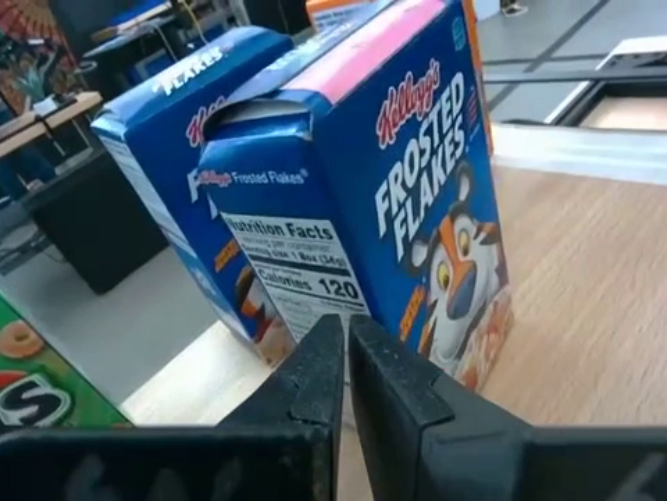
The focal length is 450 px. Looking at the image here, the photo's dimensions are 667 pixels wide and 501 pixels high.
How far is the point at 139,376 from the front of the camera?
1.693m

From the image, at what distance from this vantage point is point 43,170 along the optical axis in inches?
92.76

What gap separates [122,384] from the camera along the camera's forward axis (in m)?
1.686

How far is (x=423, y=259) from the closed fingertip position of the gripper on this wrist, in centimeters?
2.8

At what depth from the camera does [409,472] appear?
2.49 inches

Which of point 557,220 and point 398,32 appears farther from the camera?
point 557,220

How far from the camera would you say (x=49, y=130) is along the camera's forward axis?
2.149 meters

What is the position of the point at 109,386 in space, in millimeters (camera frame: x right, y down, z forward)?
(-884, 533, 1704)

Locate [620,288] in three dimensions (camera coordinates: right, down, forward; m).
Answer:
(0.111, 0.015, 0.180)

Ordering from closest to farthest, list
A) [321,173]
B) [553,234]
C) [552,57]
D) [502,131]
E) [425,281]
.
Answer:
[321,173]
[425,281]
[553,234]
[502,131]
[552,57]

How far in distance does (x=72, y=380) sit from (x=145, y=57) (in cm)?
310.2

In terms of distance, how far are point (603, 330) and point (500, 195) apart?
10.0 centimetres

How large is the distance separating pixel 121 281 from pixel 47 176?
737mm

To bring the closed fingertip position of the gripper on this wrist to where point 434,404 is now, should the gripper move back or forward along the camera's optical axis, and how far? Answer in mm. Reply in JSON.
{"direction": "back", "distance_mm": 45}

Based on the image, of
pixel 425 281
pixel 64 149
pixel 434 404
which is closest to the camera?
pixel 434 404

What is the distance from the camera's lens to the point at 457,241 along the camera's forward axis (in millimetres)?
132

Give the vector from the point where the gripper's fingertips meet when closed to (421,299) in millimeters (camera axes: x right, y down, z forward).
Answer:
(20, -7, 9)

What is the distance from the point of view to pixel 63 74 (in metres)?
2.522

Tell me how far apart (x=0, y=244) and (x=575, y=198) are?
3.081m

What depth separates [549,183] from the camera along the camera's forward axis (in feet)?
0.803

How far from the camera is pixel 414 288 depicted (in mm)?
116

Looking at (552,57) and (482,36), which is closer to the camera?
(552,57)

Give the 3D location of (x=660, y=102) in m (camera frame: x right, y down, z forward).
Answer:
(0.369, -0.167, 0.531)

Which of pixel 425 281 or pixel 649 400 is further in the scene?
pixel 649 400

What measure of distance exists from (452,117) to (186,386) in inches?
6.59

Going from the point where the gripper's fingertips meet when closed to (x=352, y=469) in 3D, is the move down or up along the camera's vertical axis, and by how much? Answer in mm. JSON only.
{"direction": "down", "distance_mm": 56}

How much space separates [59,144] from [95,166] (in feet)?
1.244
